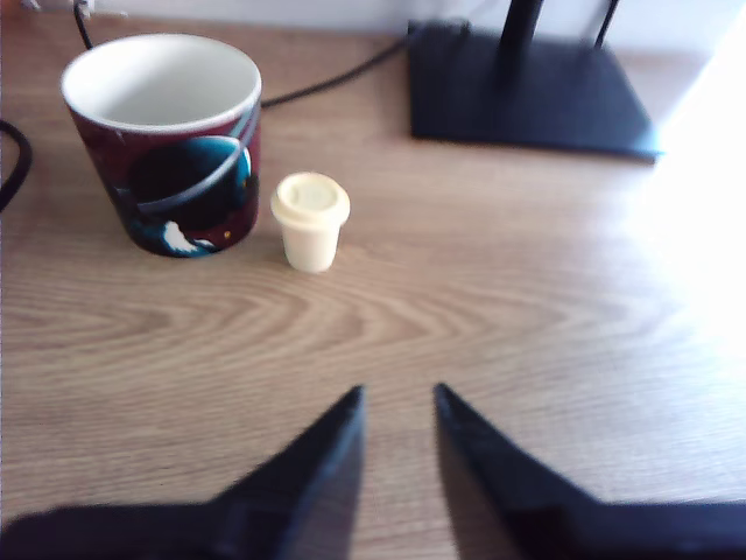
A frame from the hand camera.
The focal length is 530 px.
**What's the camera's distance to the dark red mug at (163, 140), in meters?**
0.212 meters.

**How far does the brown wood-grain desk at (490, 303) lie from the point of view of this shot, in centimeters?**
It's 27.2 centimeters away.

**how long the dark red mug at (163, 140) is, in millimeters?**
Best guess, 107 millimeters.

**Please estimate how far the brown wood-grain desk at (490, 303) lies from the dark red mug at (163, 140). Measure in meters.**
They're about 0.170 meters apart.

